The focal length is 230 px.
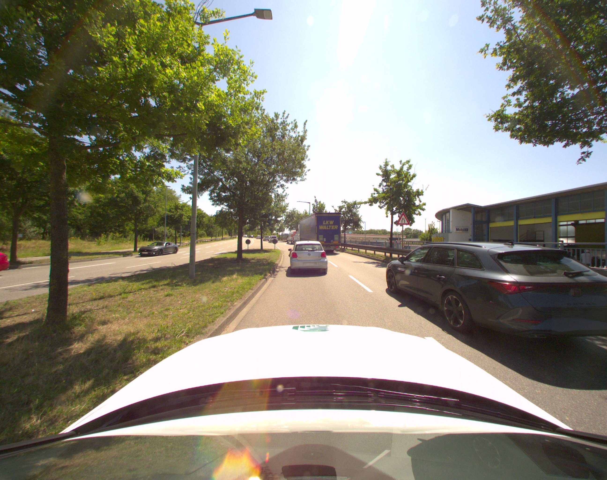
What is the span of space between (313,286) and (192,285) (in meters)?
3.93

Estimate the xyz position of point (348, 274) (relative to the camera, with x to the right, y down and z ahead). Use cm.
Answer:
(176, 150, 975)

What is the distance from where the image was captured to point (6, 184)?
1302 centimetres

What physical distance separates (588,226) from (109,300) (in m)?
39.7

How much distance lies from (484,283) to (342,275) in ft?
20.6

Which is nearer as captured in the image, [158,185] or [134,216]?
[158,185]

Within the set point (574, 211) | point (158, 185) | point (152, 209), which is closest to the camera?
point (158, 185)

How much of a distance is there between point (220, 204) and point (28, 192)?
14027 millimetres

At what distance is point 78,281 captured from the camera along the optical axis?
8.72 meters

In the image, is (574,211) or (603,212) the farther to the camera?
(574,211)

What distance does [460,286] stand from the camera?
3591 mm

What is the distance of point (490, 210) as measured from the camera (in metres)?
24.6

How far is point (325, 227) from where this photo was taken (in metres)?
22.2

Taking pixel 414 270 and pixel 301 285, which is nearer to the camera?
pixel 414 270

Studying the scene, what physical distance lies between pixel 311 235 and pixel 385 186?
11.4 meters

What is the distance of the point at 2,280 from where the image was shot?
937 centimetres

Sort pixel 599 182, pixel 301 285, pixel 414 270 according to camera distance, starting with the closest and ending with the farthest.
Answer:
pixel 414 270
pixel 301 285
pixel 599 182

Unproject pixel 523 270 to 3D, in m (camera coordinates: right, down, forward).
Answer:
(3.24, 0.47, 3.41)

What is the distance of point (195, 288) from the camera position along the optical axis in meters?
6.80

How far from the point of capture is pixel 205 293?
605cm

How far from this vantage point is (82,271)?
38.4 ft

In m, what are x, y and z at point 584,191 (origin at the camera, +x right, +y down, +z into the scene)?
(20.10, -3.40, 16.50)

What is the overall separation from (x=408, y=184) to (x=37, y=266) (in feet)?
79.9
